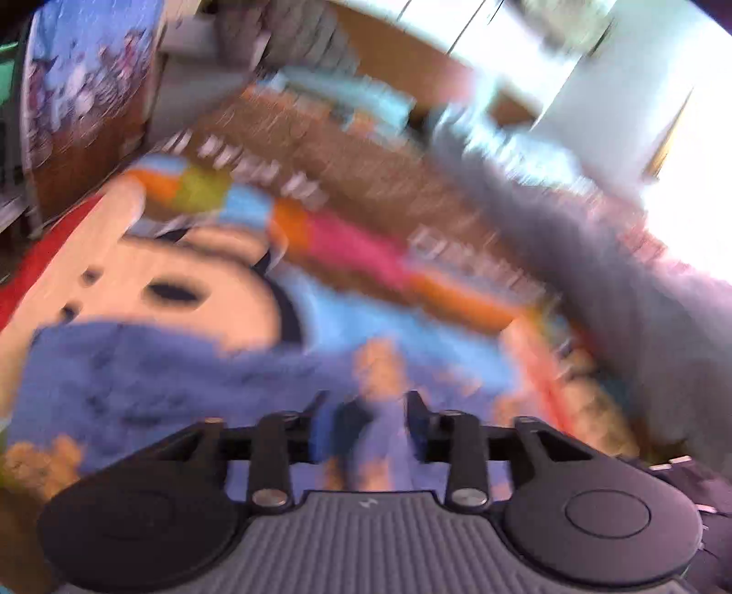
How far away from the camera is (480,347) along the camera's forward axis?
1.416ft

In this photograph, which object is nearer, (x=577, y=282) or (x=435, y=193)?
(x=577, y=282)

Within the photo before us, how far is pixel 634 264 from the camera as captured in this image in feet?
1.870

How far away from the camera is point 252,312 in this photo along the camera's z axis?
0.894 ft

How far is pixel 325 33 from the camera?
114.8 centimetres

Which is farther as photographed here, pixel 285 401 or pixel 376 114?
pixel 376 114

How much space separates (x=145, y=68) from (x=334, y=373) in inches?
44.74

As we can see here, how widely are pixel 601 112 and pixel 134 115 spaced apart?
2.167 meters

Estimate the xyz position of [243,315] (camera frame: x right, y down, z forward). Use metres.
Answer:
(-0.103, -0.001, 0.264)

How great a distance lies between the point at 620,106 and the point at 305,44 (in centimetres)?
160.2

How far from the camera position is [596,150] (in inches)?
52.22

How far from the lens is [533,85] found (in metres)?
1.572

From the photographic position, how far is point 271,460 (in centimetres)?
7.2

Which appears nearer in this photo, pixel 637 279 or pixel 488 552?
pixel 488 552

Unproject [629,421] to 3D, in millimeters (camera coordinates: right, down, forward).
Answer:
(515, 206, 503)

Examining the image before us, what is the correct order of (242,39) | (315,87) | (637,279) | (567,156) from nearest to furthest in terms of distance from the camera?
1. (637,279)
2. (242,39)
3. (315,87)
4. (567,156)

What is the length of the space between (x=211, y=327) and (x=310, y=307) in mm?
106

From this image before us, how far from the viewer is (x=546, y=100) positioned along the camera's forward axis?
163.6 centimetres

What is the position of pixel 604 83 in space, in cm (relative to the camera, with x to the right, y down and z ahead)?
(136.0, -135.4, 124.7)

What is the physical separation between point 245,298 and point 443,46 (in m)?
1.934

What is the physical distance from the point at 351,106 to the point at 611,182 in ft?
4.172

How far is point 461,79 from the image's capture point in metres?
1.494

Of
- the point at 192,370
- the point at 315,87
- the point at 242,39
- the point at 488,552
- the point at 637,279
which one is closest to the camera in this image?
the point at 488,552
